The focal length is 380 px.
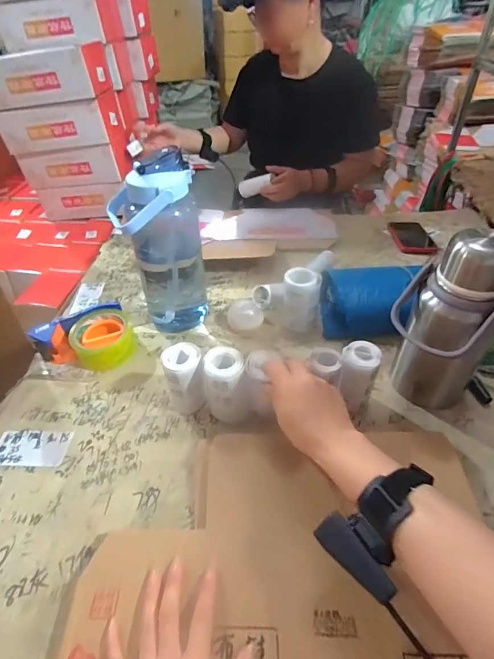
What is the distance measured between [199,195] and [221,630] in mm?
1232

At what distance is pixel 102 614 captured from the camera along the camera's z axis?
365 mm

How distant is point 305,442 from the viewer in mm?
391

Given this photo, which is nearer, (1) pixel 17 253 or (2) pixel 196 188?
(1) pixel 17 253

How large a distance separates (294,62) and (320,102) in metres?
0.213

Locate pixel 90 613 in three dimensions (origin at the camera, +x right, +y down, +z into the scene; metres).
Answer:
(-0.149, 0.268, 0.366)

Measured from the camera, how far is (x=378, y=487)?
321mm

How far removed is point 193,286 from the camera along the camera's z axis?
2.141ft

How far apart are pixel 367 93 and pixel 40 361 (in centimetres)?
120.5

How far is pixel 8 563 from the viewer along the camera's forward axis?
40.9 cm

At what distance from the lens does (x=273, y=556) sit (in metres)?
0.397

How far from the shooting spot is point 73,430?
0.524 meters

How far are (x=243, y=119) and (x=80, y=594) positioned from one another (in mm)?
1342

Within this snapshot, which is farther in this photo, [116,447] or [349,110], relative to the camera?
[349,110]

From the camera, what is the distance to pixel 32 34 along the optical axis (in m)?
0.986

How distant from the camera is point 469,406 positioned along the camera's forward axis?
541 millimetres

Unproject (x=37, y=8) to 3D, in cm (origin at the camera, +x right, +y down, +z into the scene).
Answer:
(-56.1, -85.8, 94.6)

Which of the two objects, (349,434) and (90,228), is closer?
(349,434)

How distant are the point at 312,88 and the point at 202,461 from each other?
4.009 feet

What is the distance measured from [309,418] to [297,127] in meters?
1.196

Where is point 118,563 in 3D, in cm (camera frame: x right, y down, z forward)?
(-13.3, 23.9, 39.4)

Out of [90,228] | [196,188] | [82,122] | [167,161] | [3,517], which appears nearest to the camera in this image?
[3,517]

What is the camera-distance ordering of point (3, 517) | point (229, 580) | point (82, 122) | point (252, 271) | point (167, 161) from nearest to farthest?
point (229, 580), point (3, 517), point (167, 161), point (252, 271), point (82, 122)
